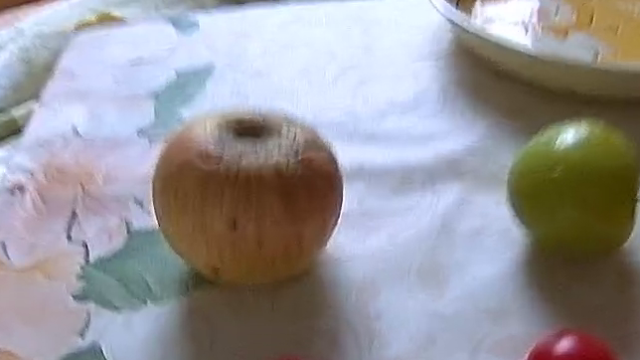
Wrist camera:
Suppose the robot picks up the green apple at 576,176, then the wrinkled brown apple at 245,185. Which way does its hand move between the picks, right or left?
left

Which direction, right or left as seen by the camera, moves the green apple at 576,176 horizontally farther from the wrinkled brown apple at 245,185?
right

